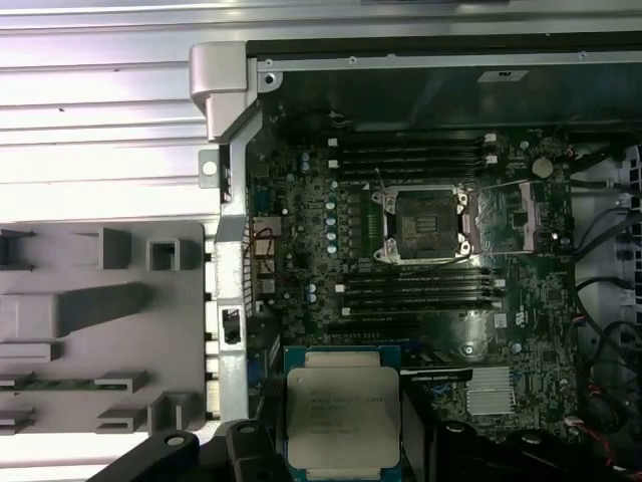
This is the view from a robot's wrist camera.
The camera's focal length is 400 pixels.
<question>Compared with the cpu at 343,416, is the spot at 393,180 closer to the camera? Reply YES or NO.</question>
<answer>NO</answer>
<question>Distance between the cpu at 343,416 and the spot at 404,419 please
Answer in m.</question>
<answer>around 0.022 m</answer>
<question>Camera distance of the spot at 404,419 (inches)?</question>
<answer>around 5.4 in</answer>
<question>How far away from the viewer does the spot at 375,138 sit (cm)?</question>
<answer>around 38.4 cm</answer>
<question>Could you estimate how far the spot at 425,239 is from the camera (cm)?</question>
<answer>around 38.0 cm</answer>
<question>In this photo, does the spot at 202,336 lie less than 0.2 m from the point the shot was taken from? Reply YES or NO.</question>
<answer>NO</answer>
